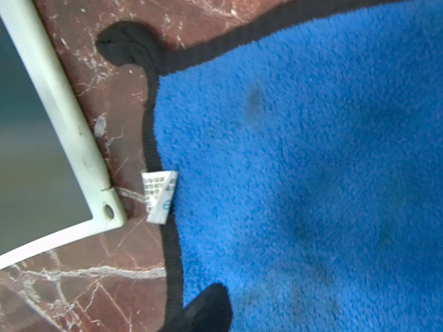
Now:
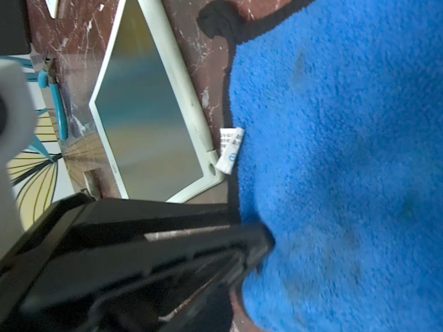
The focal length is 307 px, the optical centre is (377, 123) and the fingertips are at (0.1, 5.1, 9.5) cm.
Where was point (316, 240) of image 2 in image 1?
[279, 285]
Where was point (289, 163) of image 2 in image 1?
[249, 204]
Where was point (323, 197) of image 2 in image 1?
[288, 238]
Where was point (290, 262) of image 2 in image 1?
[245, 319]
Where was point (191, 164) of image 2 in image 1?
[73, 203]
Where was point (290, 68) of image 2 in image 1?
[241, 104]
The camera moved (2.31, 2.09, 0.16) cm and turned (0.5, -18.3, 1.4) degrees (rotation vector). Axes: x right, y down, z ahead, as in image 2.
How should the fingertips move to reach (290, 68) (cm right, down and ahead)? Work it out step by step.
In image 1: (241, 104)
Lens distortion: small
Corrected for the turn = (241, 104) rotated by (-0.5, 18.3, -1.4) degrees = (347, 110)
Shift in x = 347 - 290 = 57 px
Pixels from centre = 347 - 377 = -30 px
Depth = (focal length · move right - pixels from centre · move ahead) / shift = (307 · 2.31 - (-30) · 0.16) / 57 = (709.17 - (-4.8)) / 57 = 713.97 / 57 = 12.5 cm
Right of the camera = (x - centre x) · depth / focal length = (290 - 377) · 12.5 / 307 = -3.5 cm
Down from the camera = (y - centre y) · depth / focal length = (68 - 123) · 12.5 / 307 = -2.2 cm
From the fingertips = (right, down, depth) - fingertips = (-3.5, -2.2, 12.5) - (0.1, 5.1, 9.5) = (-3.6, -7.3, 3.0) cm
Between the fingers? no
